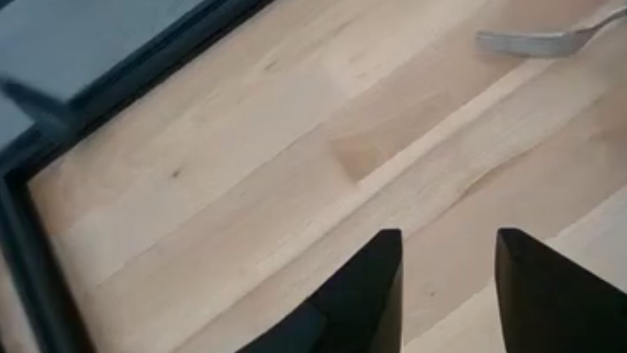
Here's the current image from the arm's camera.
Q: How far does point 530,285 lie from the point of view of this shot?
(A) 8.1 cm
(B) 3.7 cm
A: A
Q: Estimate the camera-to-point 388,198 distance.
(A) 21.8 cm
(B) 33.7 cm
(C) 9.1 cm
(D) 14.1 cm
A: B
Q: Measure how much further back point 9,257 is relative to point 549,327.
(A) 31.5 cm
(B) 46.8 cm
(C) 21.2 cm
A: A
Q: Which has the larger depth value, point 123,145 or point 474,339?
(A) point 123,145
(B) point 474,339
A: A
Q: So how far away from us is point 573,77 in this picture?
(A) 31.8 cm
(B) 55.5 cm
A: A
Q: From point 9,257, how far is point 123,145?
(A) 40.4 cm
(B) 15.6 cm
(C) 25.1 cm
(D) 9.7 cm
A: D
